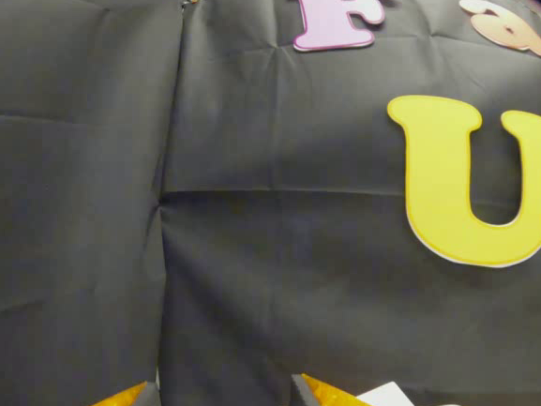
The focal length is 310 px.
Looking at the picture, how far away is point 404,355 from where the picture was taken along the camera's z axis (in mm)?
473

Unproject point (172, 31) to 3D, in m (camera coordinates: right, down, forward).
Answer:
(-0.283, -0.667, 0.805)

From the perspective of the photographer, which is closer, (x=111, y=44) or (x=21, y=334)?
(x=21, y=334)

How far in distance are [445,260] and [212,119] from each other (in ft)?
2.127

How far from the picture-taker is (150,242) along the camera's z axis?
70.6 cm

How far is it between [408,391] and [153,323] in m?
0.656

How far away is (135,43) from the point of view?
67.3cm

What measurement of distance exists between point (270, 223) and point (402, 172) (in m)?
0.298

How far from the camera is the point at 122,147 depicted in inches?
25.27

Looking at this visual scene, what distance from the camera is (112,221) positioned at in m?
0.608

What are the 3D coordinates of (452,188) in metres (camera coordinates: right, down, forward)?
(0.341, -0.046, 0.488)

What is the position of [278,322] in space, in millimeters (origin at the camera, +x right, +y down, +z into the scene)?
(24, 283, 587)

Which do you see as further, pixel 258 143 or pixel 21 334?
pixel 258 143

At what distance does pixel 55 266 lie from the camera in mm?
463

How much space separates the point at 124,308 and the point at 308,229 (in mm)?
475

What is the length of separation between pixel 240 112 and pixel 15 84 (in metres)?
0.522

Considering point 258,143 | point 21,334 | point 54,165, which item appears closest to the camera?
point 21,334

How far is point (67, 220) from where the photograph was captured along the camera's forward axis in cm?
50.3

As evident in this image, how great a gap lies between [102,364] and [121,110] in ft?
2.303

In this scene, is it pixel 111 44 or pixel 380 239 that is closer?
pixel 380 239

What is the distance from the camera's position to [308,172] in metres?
0.618

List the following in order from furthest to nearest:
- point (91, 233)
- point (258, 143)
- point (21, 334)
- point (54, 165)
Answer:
point (258, 143) > point (91, 233) > point (54, 165) > point (21, 334)

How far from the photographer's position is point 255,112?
700 mm
